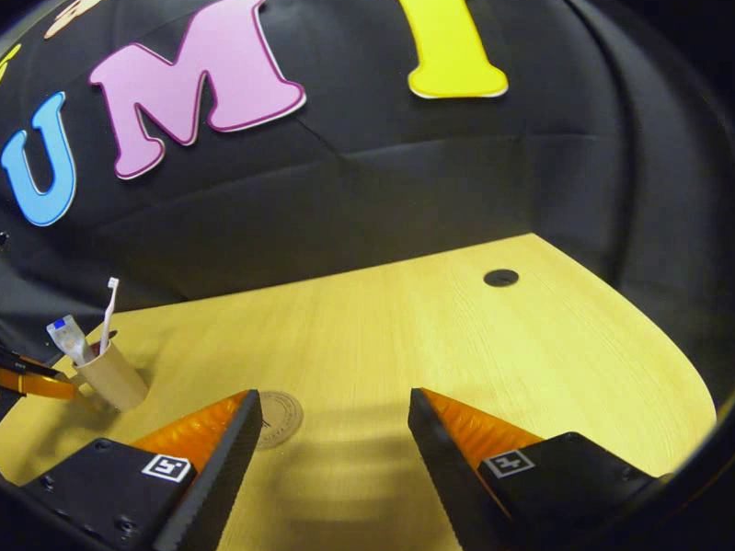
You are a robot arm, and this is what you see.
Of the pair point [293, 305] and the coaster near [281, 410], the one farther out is point [293, 305].
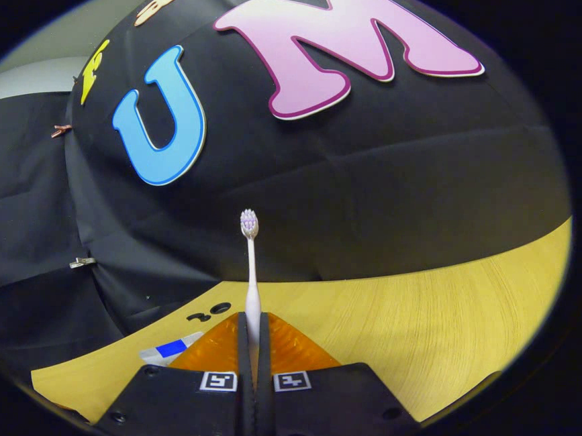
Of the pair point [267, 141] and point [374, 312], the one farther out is point [267, 141].
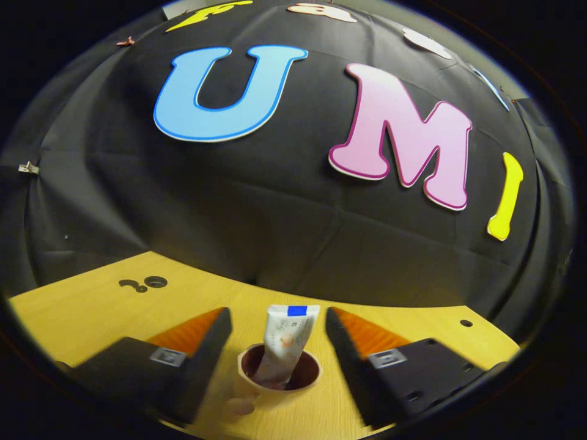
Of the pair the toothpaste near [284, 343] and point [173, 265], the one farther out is point [173, 265].
